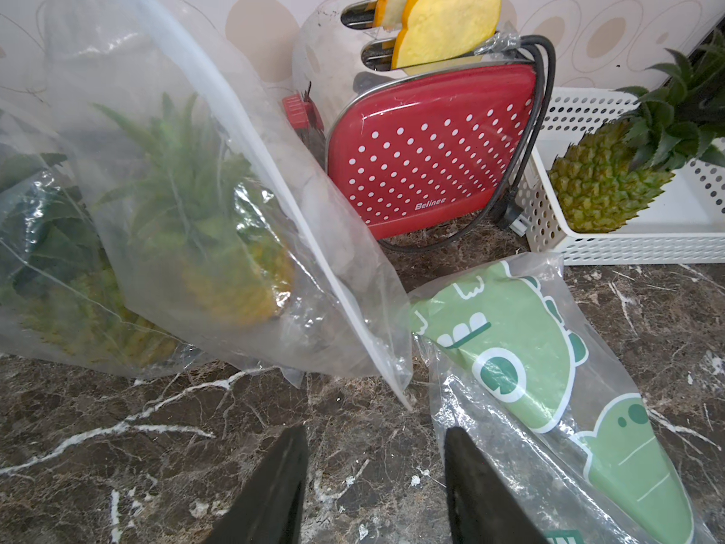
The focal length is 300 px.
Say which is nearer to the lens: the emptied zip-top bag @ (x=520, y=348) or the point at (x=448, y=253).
the emptied zip-top bag @ (x=520, y=348)
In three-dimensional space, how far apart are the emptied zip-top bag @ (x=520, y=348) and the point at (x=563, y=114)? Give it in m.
around 0.426 m
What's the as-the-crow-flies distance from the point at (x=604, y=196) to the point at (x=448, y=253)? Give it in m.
around 0.186 m
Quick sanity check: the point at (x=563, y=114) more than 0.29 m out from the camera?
yes
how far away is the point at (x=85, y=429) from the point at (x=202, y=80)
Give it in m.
around 0.355 m
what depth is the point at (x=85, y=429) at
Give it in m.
around 0.308 m
